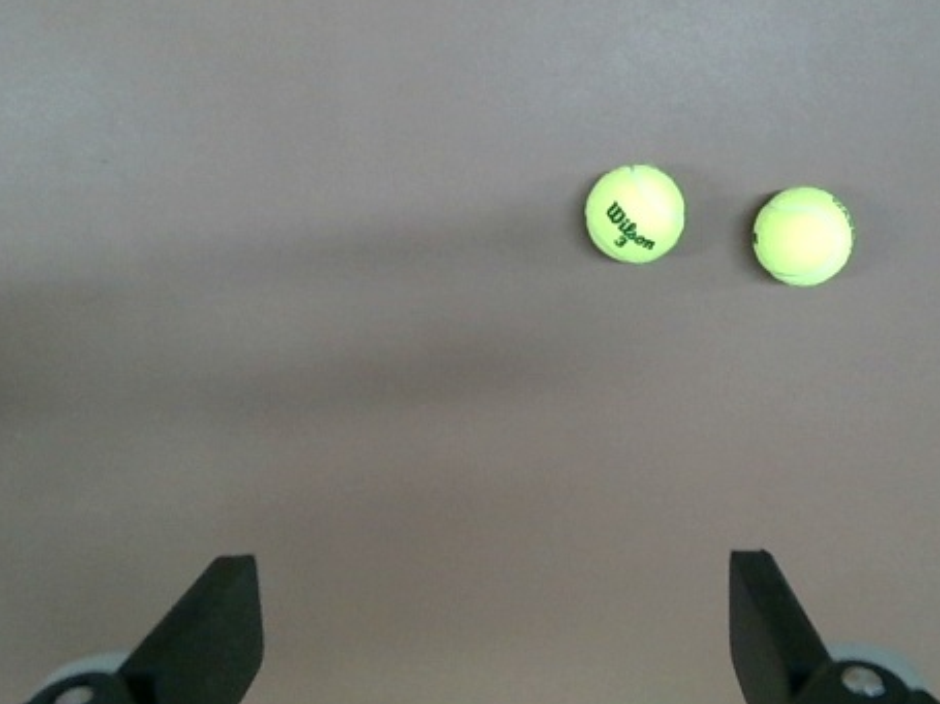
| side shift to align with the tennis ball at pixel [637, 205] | right: 2.9 inches |
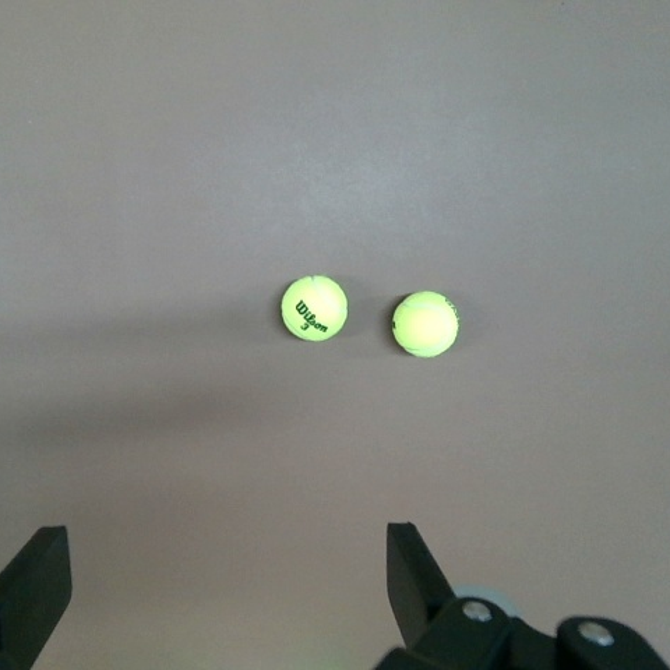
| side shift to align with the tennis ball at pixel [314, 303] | right: 2.5 inches |
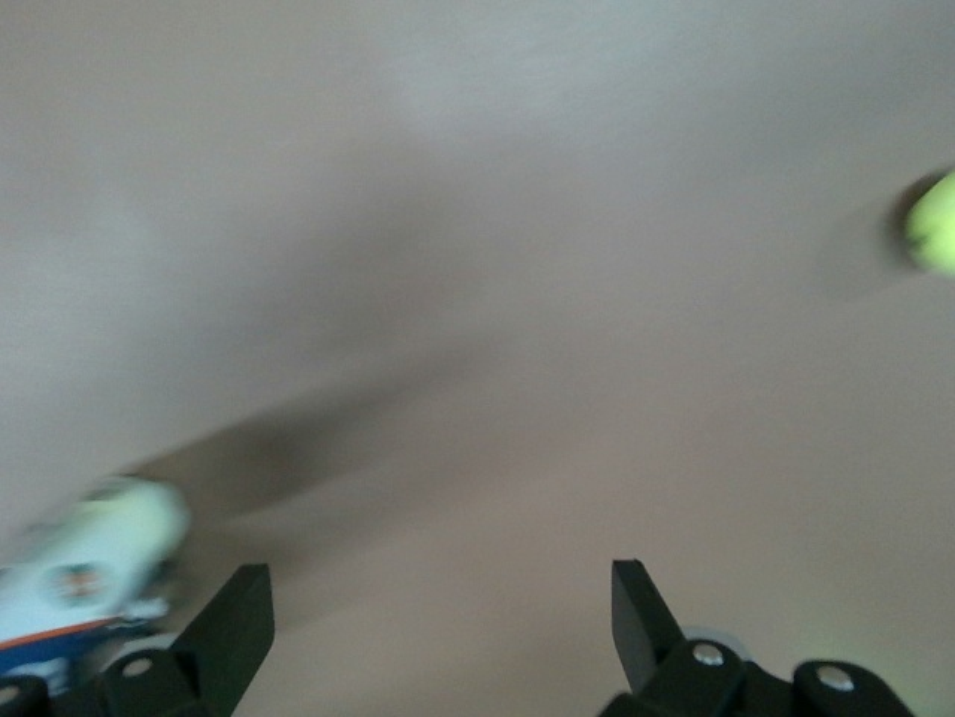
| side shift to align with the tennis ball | right: 12.0 inches |
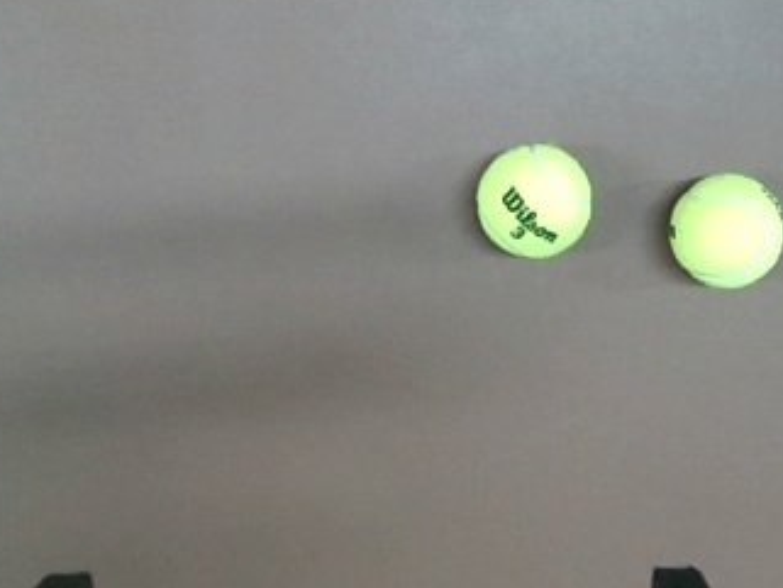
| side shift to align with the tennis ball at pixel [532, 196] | right: 2.7 inches |
